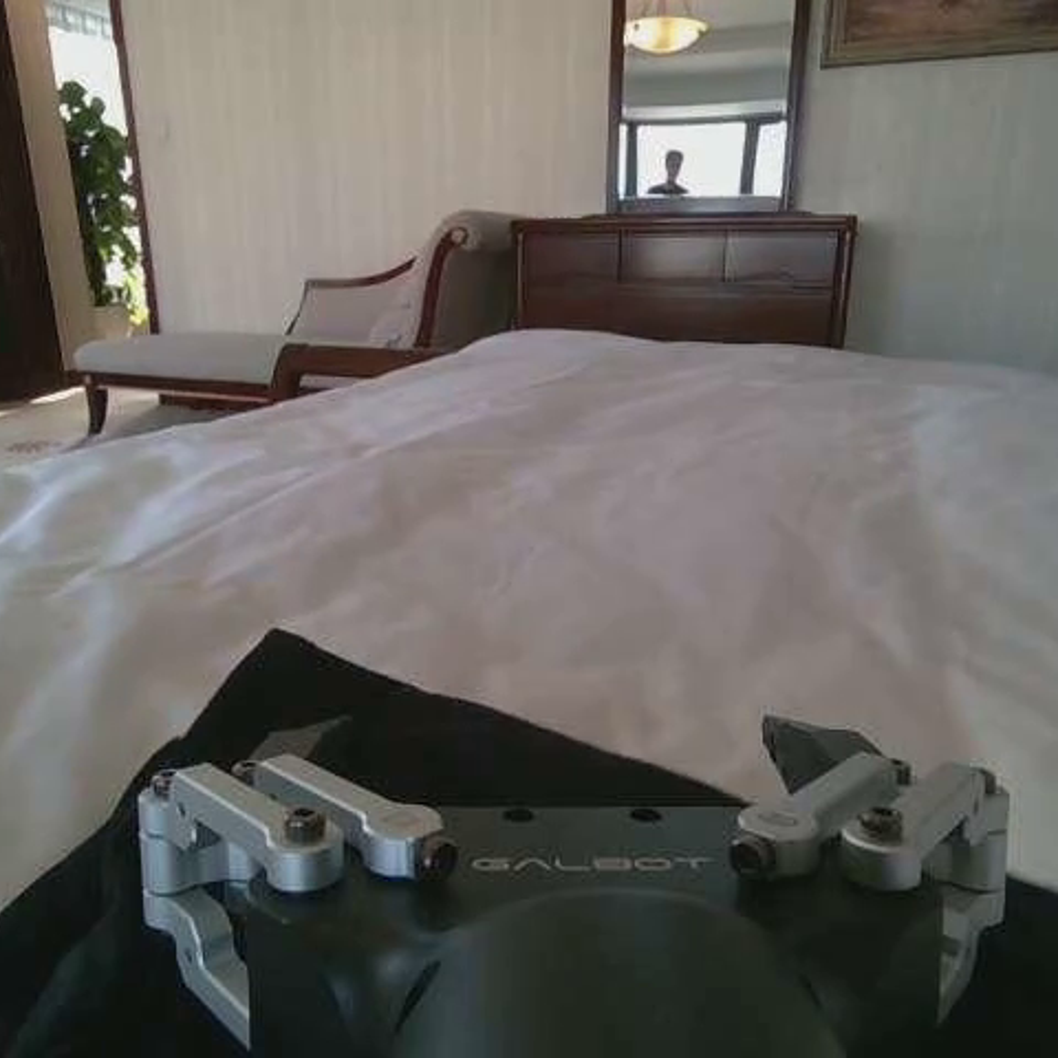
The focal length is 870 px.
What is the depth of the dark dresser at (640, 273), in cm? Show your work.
Physical size: about 111.4 cm
Edges: (519, 269), (850, 281)
Size in pixels = sqrt((850 - 519)^2 + (281 - 269)^2) = 331 px
Distance from the camera = focal length * physical size / size in pixels = 870 * 111.4 / 331 = 292.8 cm
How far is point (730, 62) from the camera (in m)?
3.039
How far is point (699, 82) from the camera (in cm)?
309.4
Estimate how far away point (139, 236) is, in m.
4.226
